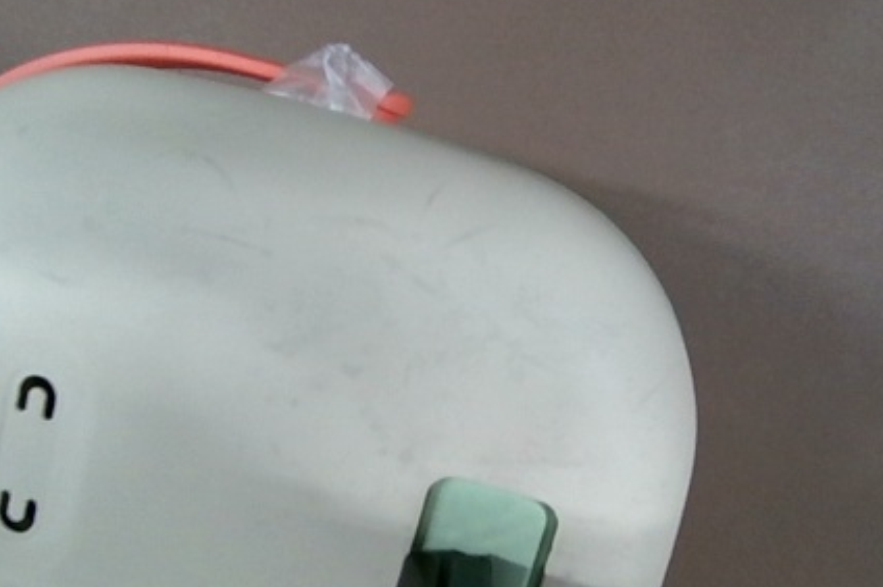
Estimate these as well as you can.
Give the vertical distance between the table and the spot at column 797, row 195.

0.0 cm

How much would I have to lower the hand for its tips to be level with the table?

18.5 cm

